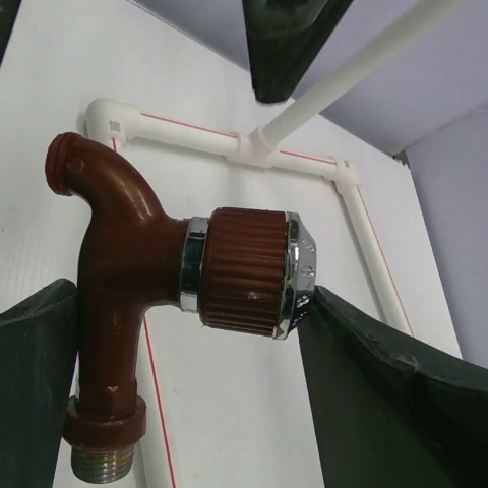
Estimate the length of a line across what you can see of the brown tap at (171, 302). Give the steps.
Real span ~ 6.7 cm
Endpoints: (79, 308), (311, 293)
Span in pixels = sqrt((311 - 79)**2 + (308 - 293)**2) = 232 px
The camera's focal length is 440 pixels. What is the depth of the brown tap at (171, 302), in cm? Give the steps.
Distance = focal length * real span / span in pixels = 440 * 6.7 / 232 = 12.7 cm
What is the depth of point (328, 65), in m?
0.695
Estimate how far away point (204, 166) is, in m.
0.495
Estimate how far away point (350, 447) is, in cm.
9.8
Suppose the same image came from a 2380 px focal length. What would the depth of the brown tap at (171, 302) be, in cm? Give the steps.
Distance = focal length * real span / span in pixels = 2380 * 6.7 / 232 = 68.7 cm
